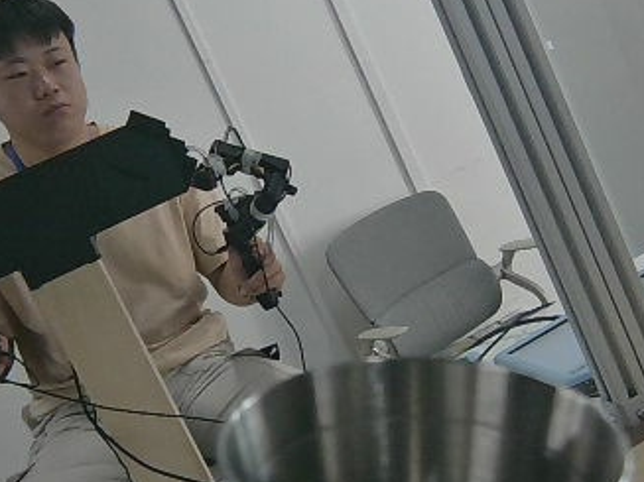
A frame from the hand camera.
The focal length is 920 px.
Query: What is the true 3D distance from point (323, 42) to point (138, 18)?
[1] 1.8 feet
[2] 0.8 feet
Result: [1]
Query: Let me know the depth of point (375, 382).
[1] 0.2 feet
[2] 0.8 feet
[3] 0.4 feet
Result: [2]
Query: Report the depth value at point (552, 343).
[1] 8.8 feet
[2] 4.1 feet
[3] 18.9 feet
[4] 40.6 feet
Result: [2]
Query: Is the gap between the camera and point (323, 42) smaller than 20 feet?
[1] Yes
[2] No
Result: [1]
